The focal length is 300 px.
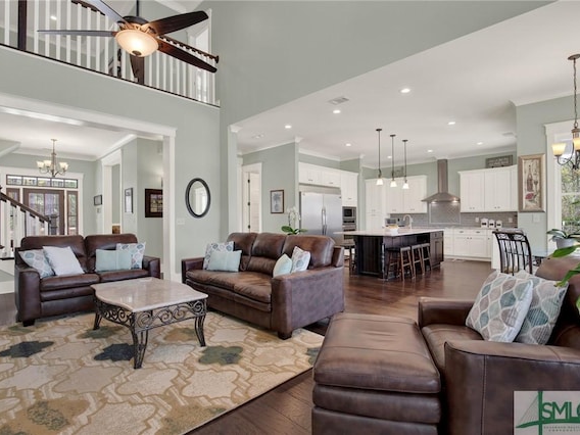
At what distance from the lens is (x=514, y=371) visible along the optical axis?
1.24m

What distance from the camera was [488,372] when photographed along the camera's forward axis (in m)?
1.26

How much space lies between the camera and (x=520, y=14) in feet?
8.76

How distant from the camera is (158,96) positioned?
522 centimetres

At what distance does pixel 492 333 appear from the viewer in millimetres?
1645

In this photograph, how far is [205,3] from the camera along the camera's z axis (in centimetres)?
636

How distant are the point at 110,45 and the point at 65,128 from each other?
2.35 meters

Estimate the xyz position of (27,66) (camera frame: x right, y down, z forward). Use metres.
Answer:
(-3.44, -1.98, 4.01)

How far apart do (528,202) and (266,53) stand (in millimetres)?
4844

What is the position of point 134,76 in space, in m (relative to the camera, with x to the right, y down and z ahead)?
(-2.72, -2.47, 5.33)

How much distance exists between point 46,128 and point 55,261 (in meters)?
3.81

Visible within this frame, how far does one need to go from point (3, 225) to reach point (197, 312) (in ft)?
15.2

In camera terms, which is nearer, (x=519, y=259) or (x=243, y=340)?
(x=243, y=340)

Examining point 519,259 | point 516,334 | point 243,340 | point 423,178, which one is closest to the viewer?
point 516,334

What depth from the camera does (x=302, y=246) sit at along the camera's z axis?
3.67 metres

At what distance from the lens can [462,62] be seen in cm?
350

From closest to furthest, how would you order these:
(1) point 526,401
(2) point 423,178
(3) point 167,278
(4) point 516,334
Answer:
1. (1) point 526,401
2. (4) point 516,334
3. (3) point 167,278
4. (2) point 423,178

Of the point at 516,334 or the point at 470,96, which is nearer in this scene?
the point at 516,334

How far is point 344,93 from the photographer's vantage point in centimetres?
436

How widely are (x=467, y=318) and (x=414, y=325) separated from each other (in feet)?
1.17

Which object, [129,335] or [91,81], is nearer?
[129,335]

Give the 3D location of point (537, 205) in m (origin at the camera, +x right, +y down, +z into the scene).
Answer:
(3.81, -0.18, 4.64)

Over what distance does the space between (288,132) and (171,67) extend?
8.13ft
